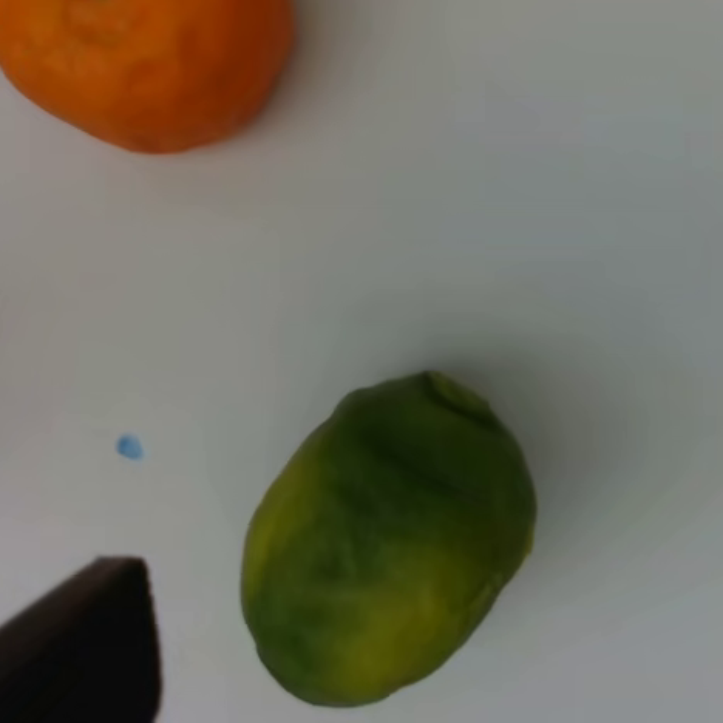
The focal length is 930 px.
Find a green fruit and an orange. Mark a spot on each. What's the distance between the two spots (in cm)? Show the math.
Green fruit: pixel (390, 533), depth ≈ 21.1 cm
Orange: pixel (161, 67), depth ≈ 22.0 cm
Difference across the image ≈ 12.1 cm
Depth difference = 22.0 − 21.1 = 0.9 cm
Straight-line distance = √(difference across the image² + depth difference²) = √(12.1² + 0.9²) = 12.1 cm
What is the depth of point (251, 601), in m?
0.220
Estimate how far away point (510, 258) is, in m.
0.274
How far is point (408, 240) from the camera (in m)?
0.275
